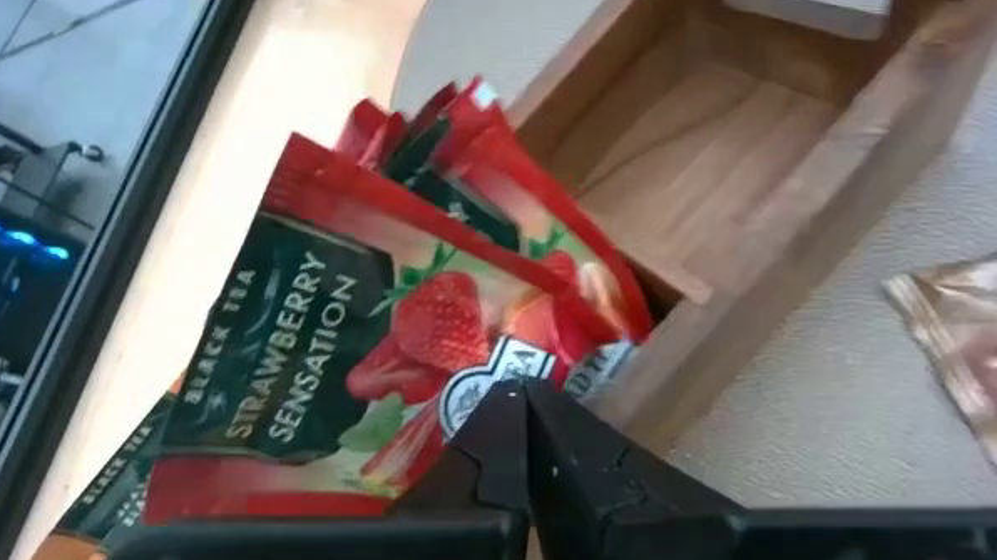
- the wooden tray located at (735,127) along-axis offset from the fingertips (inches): 2.9
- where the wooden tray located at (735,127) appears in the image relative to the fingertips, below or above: above
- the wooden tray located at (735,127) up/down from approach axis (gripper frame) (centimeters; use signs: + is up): 4.8
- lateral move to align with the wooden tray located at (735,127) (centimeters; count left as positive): -7.1
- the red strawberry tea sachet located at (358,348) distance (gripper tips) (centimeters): 3.3
